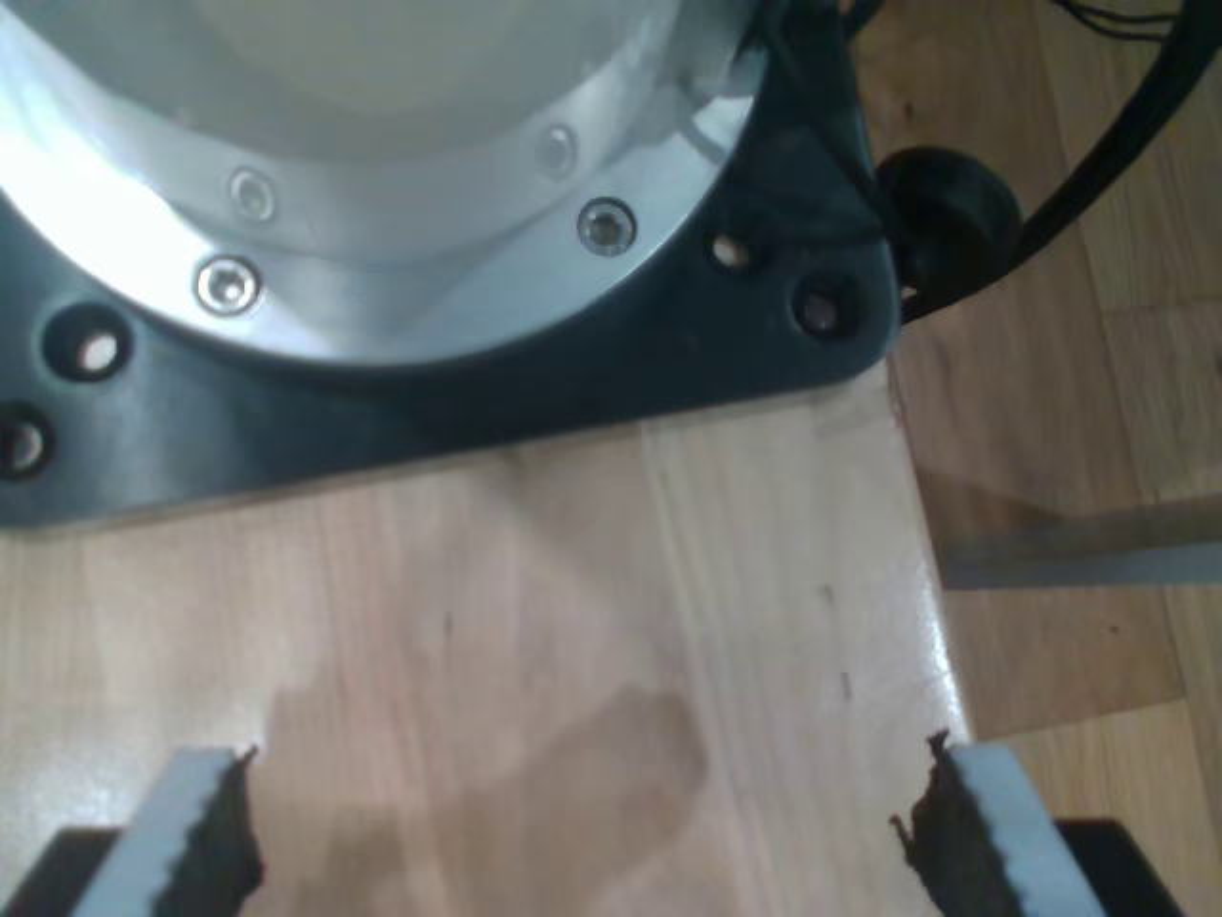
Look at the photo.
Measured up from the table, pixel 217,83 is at 5.2 centimetres.
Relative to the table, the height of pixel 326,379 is 0.0 centimetres.
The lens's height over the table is 17.6 centimetres.
